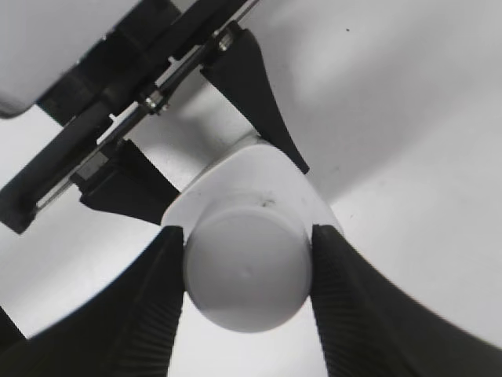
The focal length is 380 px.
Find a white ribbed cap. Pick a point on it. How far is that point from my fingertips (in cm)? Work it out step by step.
Where the fingertips would meet: at (249, 255), depth ≈ 12.1 cm
White ribbed cap: at (245, 269), depth ≈ 10.7 cm
Ahead = object depth − fingertip depth = 10.7 − 12.1 = -1.4 cm
Right of the fingertips ≈ -0.1 cm
Down from the fingertips ≈ 0.1 cm
Straight-line distance = √(ahead² + right² + down²) = √((-1.4)² + (-0.1)² + 0.1²) = 1.4 cm
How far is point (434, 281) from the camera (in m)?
0.23
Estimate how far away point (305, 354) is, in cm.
24.8
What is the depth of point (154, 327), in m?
0.09
